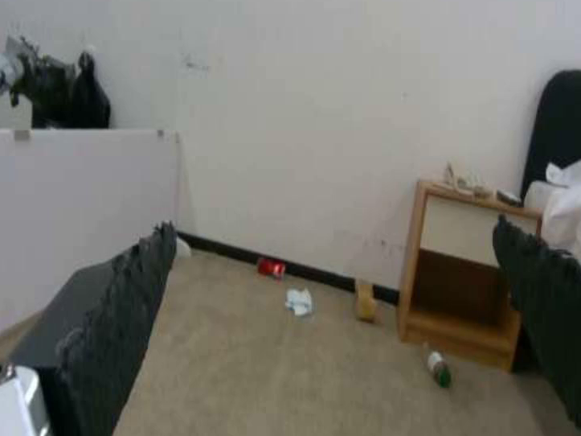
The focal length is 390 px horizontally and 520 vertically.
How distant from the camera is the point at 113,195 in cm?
134.7

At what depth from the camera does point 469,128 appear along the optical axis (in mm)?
1514

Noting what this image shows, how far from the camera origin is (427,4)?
1.491 metres

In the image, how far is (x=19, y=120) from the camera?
6.346 ft

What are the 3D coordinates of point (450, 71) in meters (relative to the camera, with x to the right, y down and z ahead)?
(0.620, -0.424, 1.504)

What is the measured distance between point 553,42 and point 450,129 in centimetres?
41.5

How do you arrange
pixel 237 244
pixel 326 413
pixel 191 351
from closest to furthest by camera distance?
1. pixel 326 413
2. pixel 191 351
3. pixel 237 244

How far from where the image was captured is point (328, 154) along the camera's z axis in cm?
165.4

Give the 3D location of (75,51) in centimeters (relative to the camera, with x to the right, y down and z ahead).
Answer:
(-98.5, -57.2, 185.6)

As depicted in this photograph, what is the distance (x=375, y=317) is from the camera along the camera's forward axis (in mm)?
1497

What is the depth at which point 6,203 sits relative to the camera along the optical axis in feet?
3.102

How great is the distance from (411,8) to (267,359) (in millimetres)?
1119

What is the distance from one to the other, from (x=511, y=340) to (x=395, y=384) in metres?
0.478

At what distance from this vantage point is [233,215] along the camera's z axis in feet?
5.809

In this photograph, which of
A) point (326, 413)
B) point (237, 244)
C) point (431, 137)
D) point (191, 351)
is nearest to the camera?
point (326, 413)

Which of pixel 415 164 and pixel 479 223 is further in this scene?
pixel 415 164

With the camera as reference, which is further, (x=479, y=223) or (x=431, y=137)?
(x=431, y=137)

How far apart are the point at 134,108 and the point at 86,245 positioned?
0.731 m

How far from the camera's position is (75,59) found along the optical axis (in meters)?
1.874

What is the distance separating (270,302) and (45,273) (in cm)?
72.1

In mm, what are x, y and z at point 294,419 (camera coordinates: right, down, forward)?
(11, 368, 936)

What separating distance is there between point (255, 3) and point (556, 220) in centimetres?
125.4
